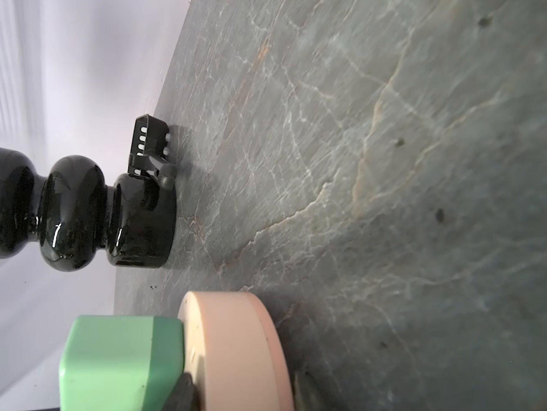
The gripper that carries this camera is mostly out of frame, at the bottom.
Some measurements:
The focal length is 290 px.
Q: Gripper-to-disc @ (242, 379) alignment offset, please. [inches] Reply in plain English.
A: Move 0.0 inches to the left and 0.8 inches up.
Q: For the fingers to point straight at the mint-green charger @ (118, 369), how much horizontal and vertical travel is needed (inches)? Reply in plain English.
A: Move 1.7 inches to the left and 0.1 inches up.
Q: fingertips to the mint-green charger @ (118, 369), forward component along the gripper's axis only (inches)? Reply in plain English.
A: Looks like 0.2 inches.
